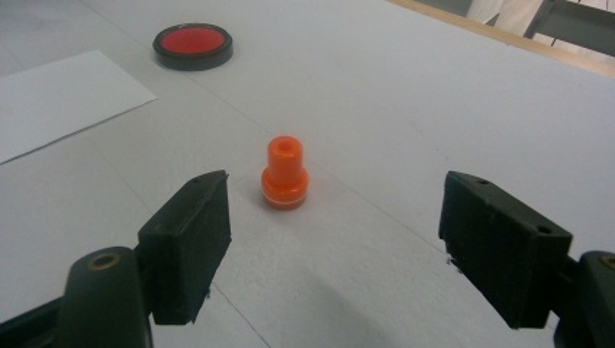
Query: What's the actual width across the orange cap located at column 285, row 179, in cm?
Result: 2.4 centimeters
